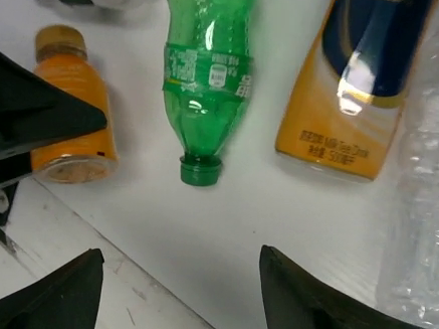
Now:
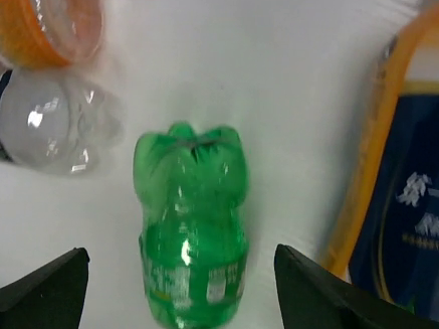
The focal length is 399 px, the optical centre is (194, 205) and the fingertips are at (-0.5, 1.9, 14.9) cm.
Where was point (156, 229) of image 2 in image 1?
[176, 20]
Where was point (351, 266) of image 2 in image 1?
[324, 36]
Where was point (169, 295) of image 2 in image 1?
[179, 78]
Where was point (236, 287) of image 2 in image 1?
[236, 85]
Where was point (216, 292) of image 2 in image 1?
[217, 78]
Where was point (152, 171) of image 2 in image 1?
out of view
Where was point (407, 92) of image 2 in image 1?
out of view
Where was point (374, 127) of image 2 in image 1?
out of view
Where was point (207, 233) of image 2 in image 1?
[216, 24]
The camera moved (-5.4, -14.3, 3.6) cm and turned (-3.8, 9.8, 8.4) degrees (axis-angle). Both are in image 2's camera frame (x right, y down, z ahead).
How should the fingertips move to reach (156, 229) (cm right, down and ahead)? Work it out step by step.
Same point in image 1: (176, 20)
Lens distortion: small
Without the rotation = (176, 20) rotated by (3.8, -9.8, -8.4) degrees = (74, -9)
Parallax in y = -9 - 229 = -238 px
Pixels from centre = -9 - 205 = -214 px
Depth = (focal length × move down - pixels from centre × move ahead) / parallax = (399 × (-14.3) - (-214) × 3.6) / (-238) = (-5705.7 - (-770.4)) / (-238) = -4935.3 / (-238) = 20.7 cm
Right of the camera = (x - centre x) × depth / focal length = (156 - 194) × 20.7 / 399 = -2.0 cm
Down from the camera = (y - centre y) × depth / focal length = (229 - 205) × 20.7 / 399 = 1.2 cm
From the fingertips = (right, down, depth) - fingertips = (-2.0, 1.2, 20.7) - (-0.5, 1.9, 14.9) = (-1.5, -0.7, 5.8) cm
Between the fingers? no
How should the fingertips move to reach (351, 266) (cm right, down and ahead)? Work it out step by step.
Same point in image 1: (324, 36)
Lens distortion: small
Without the rotation = (324, 36) rotated by (3.8, -9.8, -8.4) degrees = (227, -2)
Parallax in y = -2 - 266 = -268 px
Pixels from centre = -2 - 205 = -207 px
Depth = (focal length × move down - pixels from centre × move ahead) / parallax = (399 × (-14.3) - (-207) × 3.6) / (-268) = (-5705.7 - (-745.2)) / (-268) = -4960.5 / (-268) = 18.5 cm
Right of the camera = (x - centre x) × depth / focal length = (351 - 194) × 18.5 / 399 = 7.3 cm
Down from the camera = (y - centre y) × depth / focal length = (266 - 205) × 18.5 / 399 = 2.8 cm
From the fingertips = (right, down, depth) - fingertips = (7.3, 2.8, 18.5) - (-0.5, 1.9, 14.9) = (7.8, 0.9, 3.6) cm
Between the fingers? no
